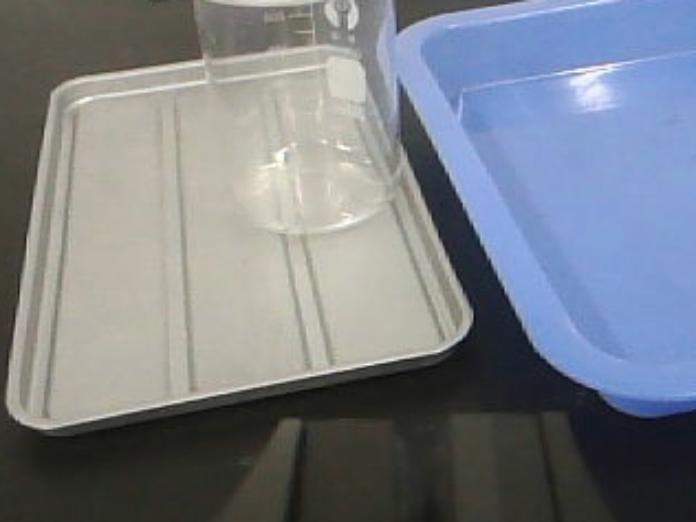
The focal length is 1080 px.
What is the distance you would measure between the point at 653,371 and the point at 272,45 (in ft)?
0.536

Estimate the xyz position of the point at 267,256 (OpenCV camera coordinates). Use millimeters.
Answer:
(-30, -2, 405)

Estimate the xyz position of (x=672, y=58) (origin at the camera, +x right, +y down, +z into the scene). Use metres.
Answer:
(0.150, -0.094, 0.492)

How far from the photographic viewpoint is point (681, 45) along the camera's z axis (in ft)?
1.610

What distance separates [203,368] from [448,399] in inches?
3.20

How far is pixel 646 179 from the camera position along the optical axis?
16.69 inches

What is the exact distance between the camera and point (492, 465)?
0.319 feet

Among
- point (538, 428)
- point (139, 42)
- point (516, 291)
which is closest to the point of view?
point (538, 428)

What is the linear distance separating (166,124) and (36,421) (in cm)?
19.1

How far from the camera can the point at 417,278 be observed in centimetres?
38.5

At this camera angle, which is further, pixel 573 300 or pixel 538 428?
pixel 573 300

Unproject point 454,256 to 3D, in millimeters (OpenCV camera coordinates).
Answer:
(39, -2, 395)

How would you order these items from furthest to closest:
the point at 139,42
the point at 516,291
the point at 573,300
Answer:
the point at 139,42 > the point at 573,300 > the point at 516,291

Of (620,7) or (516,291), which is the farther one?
(620,7)

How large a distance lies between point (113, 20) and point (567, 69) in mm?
257

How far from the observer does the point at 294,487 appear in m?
0.098

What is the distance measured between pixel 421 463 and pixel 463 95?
0.395 m

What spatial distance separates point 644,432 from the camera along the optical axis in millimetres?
317

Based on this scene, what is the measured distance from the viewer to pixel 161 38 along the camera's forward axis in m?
0.577

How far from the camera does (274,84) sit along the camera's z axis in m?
0.370

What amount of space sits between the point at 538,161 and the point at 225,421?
179mm

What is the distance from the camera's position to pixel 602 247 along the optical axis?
1.284ft
